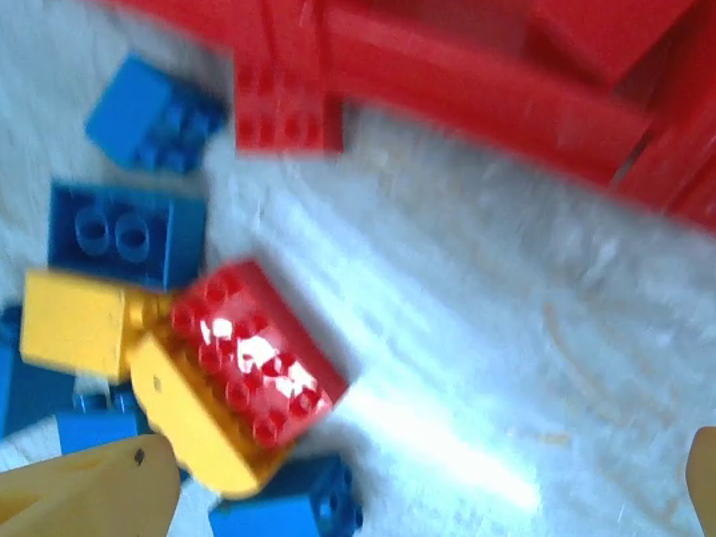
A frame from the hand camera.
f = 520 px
Q1. Sideways bump of the blue lego located at (154, 120) with the gripper: trailing edge is right or left, camera view?
Options: left | right
A1. right

Q2. Which side should I shove the blue lego located at (154, 120) from, left or right, so it slides out of the frame across the more distant side edge?
Options: left | right
A2. left

